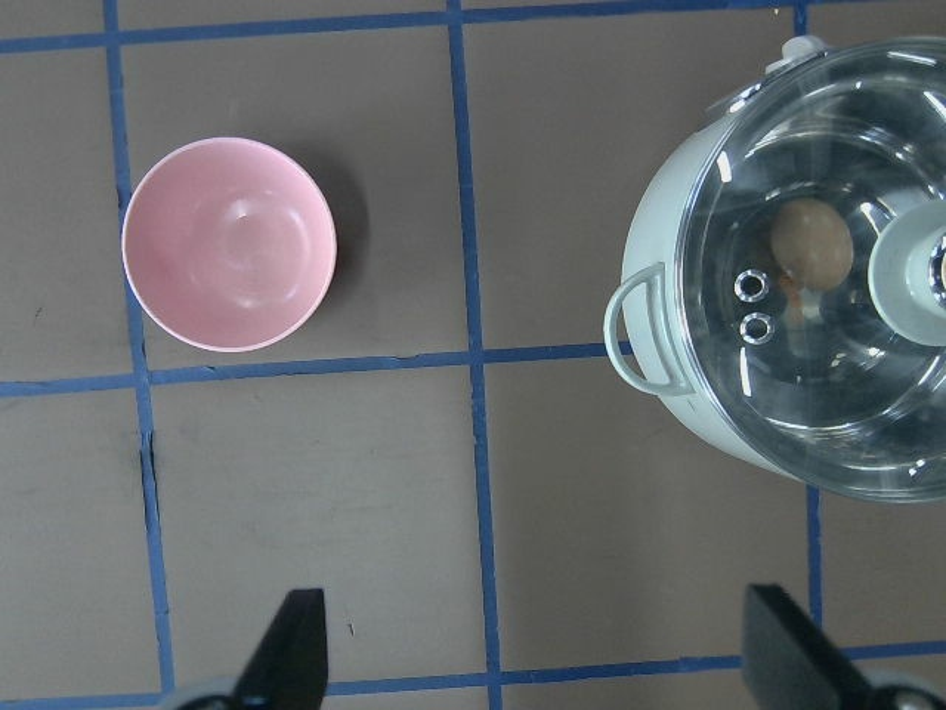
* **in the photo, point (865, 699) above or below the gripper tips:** below
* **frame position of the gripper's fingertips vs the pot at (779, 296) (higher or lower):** lower
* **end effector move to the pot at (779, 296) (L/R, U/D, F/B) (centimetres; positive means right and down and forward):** 17.7, -6.7, 27.5
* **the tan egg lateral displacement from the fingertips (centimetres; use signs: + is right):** 19.0
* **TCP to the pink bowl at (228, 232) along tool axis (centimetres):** 32.8
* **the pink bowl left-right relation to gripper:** left
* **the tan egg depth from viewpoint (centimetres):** 41.1
